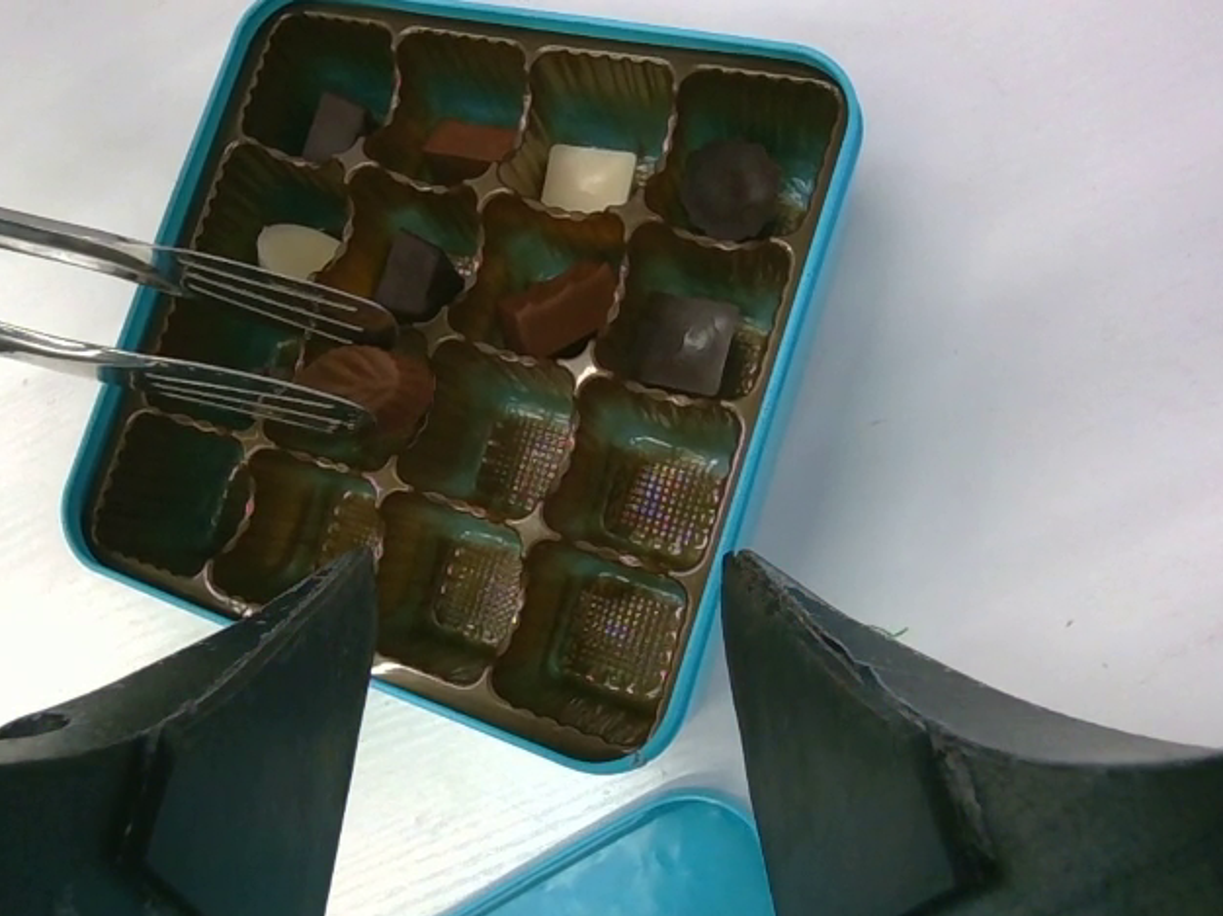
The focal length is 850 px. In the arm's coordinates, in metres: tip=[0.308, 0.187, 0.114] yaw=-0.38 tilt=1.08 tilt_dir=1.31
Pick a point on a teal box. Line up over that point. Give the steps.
Teal box: at (549, 516)
Where the gripper would land: (627, 589)
Error right in the picture ≈ -0.016 m
Error up in the picture ≈ 0.017 m
Picture right, in the arm's axes = (cos(yaw), sin(yaw)) = (cos(-0.38), sin(-0.38)) = (0.929, -0.371)
Picture up, in the arm's axes = (-sin(yaw), cos(yaw)) = (0.371, 0.929)
Move = error right × picture right + error up × picture up = -0.016 × (0.929, -0.371) + 0.017 × (0.371, 0.929) = (-0.009, 0.022) m
Target = tip + move = (0.308, 0.187) + (-0.009, 0.022) = (0.299, 0.209) m
Length of the move = √((-0.009)² + 0.022²) = 0.024 m
Lined up to begin with (within 0.02 m)? 0.024 ≥ 0.02, so no
